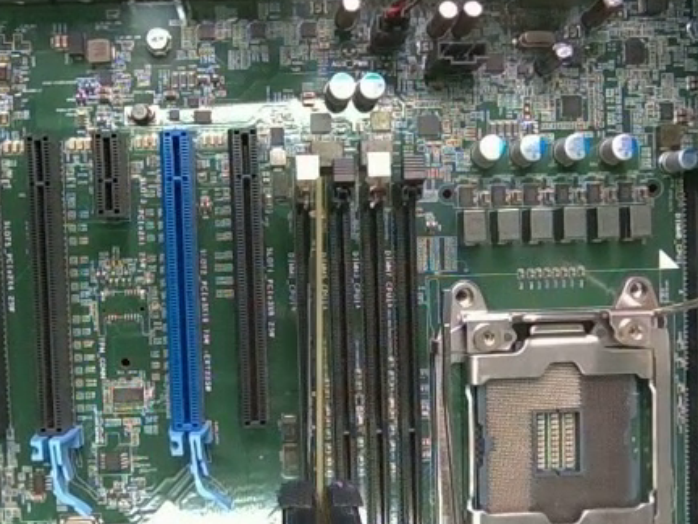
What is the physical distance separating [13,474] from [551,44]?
0.217 meters

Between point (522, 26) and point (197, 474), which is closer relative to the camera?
point (197, 474)

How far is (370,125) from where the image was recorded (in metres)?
0.203

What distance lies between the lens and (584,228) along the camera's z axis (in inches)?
8.14

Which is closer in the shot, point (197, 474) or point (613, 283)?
point (197, 474)

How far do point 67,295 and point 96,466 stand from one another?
2.16 inches

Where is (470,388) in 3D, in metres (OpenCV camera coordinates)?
(0.038, 0.040, 0.203)

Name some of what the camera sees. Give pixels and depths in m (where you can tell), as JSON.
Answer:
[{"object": "CPU socket", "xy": [556, 437], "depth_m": 0.206}, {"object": "ram", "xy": [320, 350]}]

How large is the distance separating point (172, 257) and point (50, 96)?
6.4cm

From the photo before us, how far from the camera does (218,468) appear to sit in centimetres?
19.5

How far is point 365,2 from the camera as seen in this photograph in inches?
7.99

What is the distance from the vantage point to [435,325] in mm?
204

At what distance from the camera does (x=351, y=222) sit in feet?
0.655

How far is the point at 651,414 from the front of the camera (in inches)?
8.31

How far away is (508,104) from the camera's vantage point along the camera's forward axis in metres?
0.209

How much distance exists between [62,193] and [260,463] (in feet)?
0.343

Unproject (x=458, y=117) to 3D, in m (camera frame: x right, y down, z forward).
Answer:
(0.034, -0.045, 0.207)
